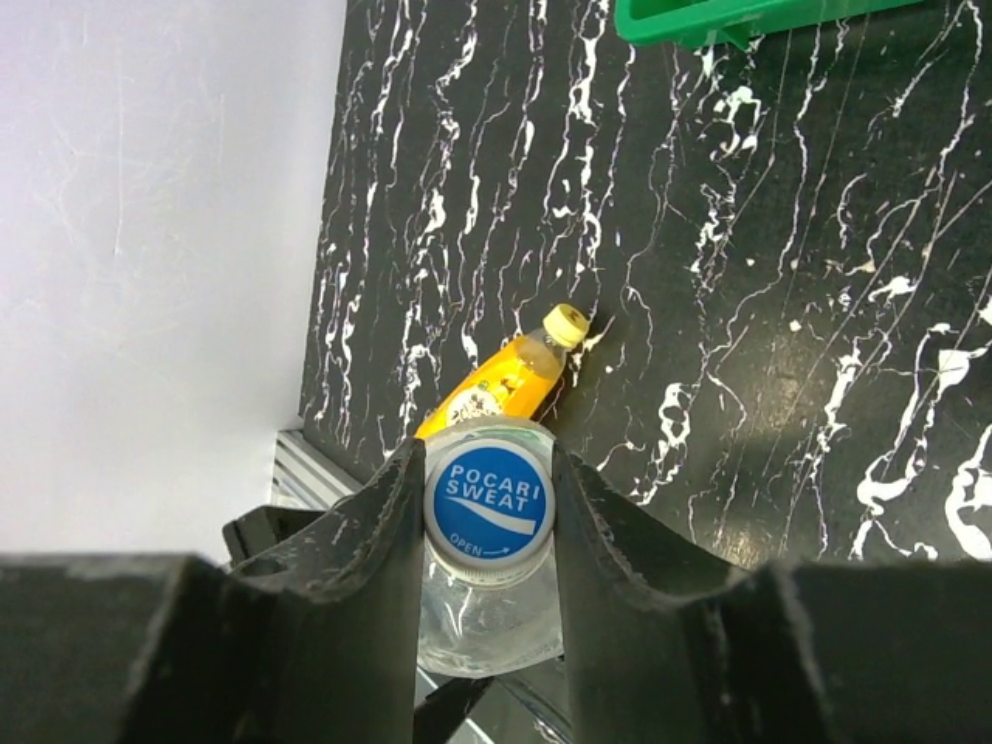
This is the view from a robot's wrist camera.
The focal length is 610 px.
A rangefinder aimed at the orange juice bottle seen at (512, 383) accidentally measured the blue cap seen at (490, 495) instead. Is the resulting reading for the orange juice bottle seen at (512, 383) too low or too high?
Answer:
too low
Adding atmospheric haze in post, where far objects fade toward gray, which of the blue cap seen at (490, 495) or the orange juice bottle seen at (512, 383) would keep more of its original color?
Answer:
the blue cap
